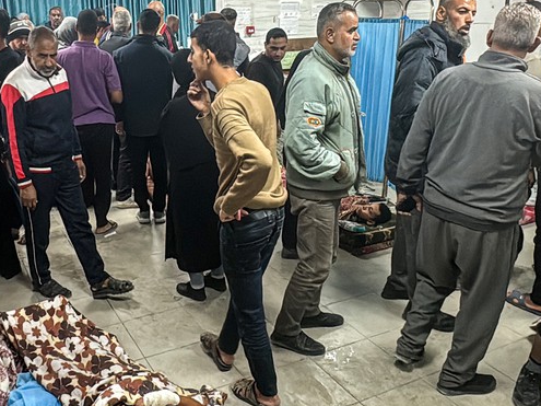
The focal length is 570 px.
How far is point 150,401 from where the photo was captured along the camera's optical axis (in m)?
2.12

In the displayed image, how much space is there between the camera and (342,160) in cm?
263

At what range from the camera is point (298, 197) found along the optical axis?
2.69 metres

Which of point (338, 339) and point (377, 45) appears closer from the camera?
point (338, 339)

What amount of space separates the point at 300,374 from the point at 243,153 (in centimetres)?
126

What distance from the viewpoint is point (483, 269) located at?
241 cm

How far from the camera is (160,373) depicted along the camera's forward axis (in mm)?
2545

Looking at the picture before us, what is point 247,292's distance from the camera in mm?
2283

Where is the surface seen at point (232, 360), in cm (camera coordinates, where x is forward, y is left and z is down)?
(272, 18, 75)

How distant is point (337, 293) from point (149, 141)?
6.15 ft

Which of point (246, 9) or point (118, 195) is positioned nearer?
point (118, 195)

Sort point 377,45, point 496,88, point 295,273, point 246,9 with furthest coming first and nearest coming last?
point 246,9 → point 377,45 → point 295,273 → point 496,88

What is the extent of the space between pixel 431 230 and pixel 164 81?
8.25 feet

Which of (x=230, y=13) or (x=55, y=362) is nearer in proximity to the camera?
(x=55, y=362)

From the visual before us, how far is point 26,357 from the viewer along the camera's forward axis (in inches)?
104

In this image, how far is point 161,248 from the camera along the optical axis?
414 centimetres

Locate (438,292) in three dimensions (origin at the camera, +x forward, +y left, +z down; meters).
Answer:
(2.61, -0.76, 0.41)

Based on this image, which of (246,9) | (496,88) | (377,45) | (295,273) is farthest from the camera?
(246,9)

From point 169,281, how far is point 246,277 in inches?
59.4

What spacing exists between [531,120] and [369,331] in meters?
1.44

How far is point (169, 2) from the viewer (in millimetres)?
11616

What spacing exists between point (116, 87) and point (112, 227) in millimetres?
1080

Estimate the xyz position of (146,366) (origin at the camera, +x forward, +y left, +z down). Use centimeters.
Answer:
(277, 61, 79)
